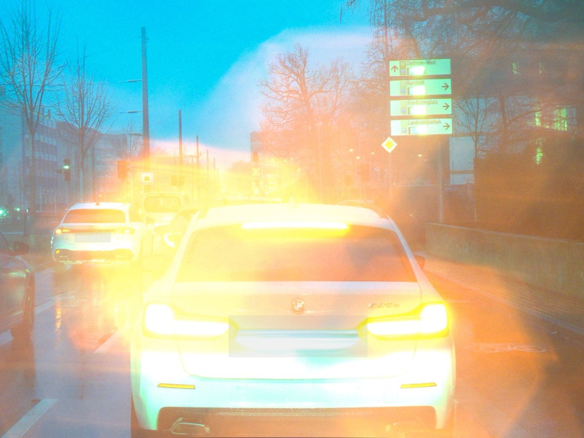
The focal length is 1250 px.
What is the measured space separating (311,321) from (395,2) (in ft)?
98.8

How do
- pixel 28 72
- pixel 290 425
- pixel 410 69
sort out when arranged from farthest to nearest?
pixel 410 69
pixel 28 72
pixel 290 425

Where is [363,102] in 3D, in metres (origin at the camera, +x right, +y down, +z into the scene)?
(2.06, -3.33, 36.01)

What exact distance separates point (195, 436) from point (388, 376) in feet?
3.36

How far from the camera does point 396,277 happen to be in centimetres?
639

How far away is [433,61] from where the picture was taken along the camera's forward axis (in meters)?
35.8

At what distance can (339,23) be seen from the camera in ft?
117

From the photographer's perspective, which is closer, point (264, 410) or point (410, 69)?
point (264, 410)

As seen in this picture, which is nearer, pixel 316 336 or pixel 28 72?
pixel 316 336

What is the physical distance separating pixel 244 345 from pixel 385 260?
2.76ft

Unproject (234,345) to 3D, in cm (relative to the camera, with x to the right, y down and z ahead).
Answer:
(-29, 64, 635)

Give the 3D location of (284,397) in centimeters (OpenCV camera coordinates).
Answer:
(-4, 89, 631)

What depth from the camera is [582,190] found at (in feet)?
77.7

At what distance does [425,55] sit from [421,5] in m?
11.3

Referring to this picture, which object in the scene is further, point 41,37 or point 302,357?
point 41,37

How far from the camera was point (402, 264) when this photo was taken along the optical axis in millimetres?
6331

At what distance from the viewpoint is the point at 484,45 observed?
35.5 meters

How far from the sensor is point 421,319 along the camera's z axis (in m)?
6.39

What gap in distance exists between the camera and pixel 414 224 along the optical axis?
252 inches

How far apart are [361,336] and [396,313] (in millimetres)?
218

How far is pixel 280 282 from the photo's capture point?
635 cm

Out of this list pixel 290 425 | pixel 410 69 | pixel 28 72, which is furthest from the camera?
pixel 410 69

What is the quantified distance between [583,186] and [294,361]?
18243 mm
